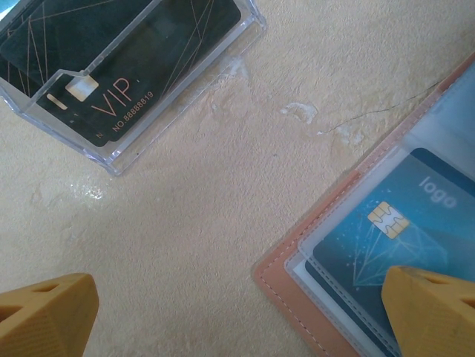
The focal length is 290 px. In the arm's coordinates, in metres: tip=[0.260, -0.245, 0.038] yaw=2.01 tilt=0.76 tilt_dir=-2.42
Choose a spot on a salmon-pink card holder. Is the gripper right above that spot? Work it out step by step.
Salmon-pink card holder: pixel (291, 297)
Where the gripper would land: (251, 278)
Error right in the picture ≈ 0.015 m
Error up in the picture ≈ -0.007 m
Picture right, in the arm's axes = (cos(yaw), sin(yaw)) = (cos(2.01), sin(2.01)) = (-0.425, 0.905)
Picture up, in the arm's axes = (-sin(yaw), cos(yaw)) = (-0.905, -0.425)
Move = error right · picture right + error up · picture up = 0.015 · (-0.425, 0.905) + (-0.007) · (-0.905, -0.425) = (0.000, 0.017) m
Target = tip + move = (0.260, -0.245) + (0.000, 0.017) = (0.260, -0.228) m
Length of the move = √(0.000² + 0.017²) = 0.017 m
Lined up (within 0.02 m)? 0.017 < 0.02, so yes
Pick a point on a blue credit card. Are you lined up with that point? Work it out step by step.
Blue credit card: pixel (404, 242)
Where the gripper would land: (251, 278)
Error right in the picture ≈ 0.055 m
Error up in the picture ≈ 0.013 m
Picture right, in the arm's axes = (cos(yaw), sin(yaw)) = (cos(2.01), sin(2.01)) = (-0.425, 0.905)
Picture up, in the arm's axes = (-sin(yaw), cos(yaw)) = (-0.905, -0.425)
Move = error right · picture right + error up · picture up = 0.055 · (-0.425, 0.905) + 0.013 · (-0.905, -0.425) = (-0.035, 0.044) m
Target = tip + move = (0.260, -0.245) + (-0.035, 0.044) = (0.225, -0.201) m
Length of the move = √((-0.035)² + 0.044²) = 0.056 m
Lined up (within 0.02 m)? 0.056 ≥ 0.02, so no
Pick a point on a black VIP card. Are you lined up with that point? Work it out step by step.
Black VIP card: pixel (111, 66)
Where the gripper would land: (251, 278)
Error right in the picture ≈ -0.052 m
Error up in the picture ≈ 0.084 m
Picture right, in the arm's axes = (cos(yaw), sin(yaw)) = (cos(2.01), sin(2.01)) = (-0.425, 0.905)
Picture up, in the arm's axes = (-sin(yaw), cos(yaw)) = (-0.905, -0.425)
Move = error right · picture right + error up · picture up = -0.052 · (-0.425, 0.905) + 0.084 · (-0.905, -0.425) = (-0.054, -0.083) m
Target = tip + move = (0.260, -0.245) + (-0.054, -0.083) = (0.206, -0.328) m
Length of the move = √((-0.054)² + (-0.083)²) = 0.099 m
Lined up (within 0.02 m)? 0.099 ≥ 0.02, so no
